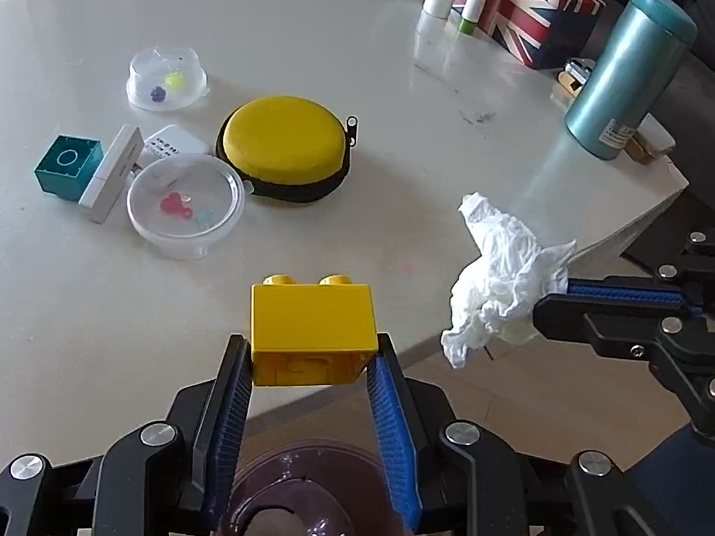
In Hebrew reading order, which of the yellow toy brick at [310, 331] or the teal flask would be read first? the teal flask
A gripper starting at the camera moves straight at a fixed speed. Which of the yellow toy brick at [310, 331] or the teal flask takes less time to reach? the yellow toy brick
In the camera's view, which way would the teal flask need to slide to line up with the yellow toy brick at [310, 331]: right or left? left
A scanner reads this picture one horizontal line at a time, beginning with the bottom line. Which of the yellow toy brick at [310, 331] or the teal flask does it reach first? the yellow toy brick
